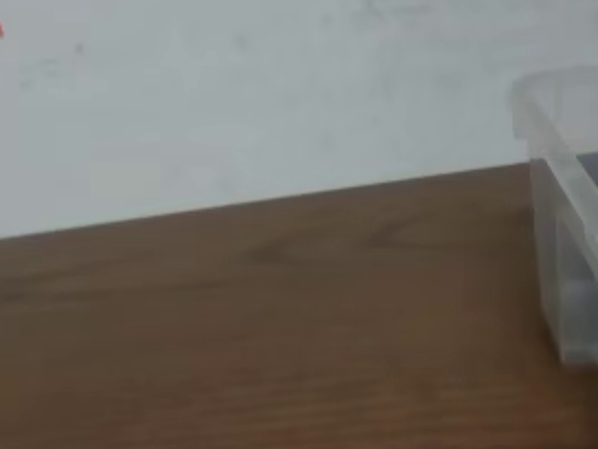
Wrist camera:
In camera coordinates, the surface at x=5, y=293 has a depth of 551 mm.
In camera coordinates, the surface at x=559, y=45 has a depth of 573 mm.
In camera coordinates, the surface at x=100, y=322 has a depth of 490 mm.
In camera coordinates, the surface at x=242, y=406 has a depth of 388 mm.
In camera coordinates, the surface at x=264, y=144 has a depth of 609 mm.
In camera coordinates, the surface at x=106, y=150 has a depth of 611 mm.
